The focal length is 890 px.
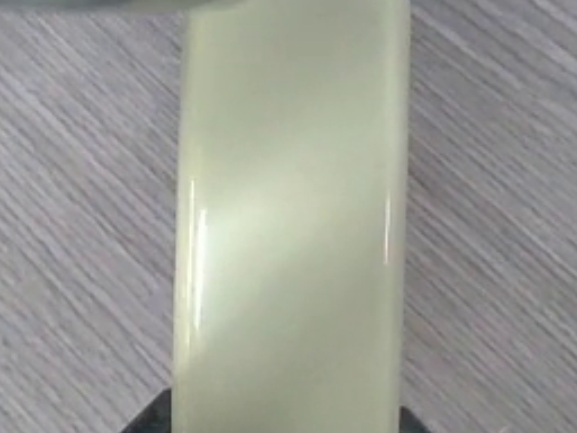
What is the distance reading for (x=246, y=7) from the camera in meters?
0.10

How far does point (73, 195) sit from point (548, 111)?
0.13 metres

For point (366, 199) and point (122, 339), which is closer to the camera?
point (366, 199)

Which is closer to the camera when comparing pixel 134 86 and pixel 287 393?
pixel 287 393

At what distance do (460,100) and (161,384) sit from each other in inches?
4.30

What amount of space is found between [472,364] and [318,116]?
132mm

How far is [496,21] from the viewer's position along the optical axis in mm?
234

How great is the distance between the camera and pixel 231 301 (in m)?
0.10

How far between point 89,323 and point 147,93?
6.6cm

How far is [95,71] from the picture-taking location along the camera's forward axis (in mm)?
259

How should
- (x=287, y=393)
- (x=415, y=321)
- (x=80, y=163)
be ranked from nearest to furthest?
(x=287, y=393)
(x=415, y=321)
(x=80, y=163)

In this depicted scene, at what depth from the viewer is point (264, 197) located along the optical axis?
4.05 inches

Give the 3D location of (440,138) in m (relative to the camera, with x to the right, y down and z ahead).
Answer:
(0.039, -0.020, 0.231)

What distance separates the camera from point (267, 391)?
0.10 metres

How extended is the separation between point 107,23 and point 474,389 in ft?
0.48

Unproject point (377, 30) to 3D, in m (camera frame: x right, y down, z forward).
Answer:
(0.010, -0.021, 0.104)

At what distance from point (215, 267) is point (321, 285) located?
0.041 feet

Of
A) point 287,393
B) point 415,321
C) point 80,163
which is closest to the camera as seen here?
point 287,393

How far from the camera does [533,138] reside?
0.23m

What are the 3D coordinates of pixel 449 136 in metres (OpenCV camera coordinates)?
(0.042, -0.020, 0.231)

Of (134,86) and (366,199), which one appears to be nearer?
(366,199)

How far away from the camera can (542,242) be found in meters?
0.22

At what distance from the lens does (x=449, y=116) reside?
23.2cm
